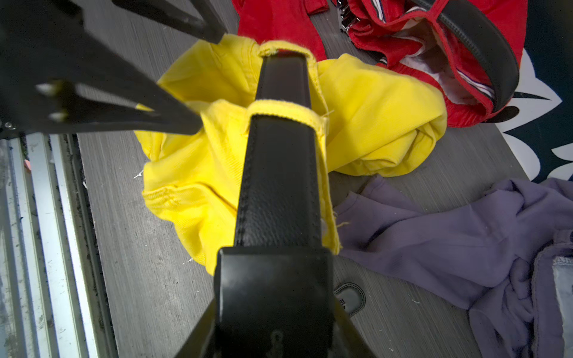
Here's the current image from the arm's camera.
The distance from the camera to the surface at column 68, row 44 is 74mm.
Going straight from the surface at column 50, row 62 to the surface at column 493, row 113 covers 433mm.
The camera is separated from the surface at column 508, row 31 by 273mm.
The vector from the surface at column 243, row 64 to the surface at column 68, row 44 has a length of 121mm.
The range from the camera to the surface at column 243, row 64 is 175mm.
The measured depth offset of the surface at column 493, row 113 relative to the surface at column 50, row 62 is 203mm.
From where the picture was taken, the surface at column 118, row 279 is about 266mm away.
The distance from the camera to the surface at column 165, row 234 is 287mm.
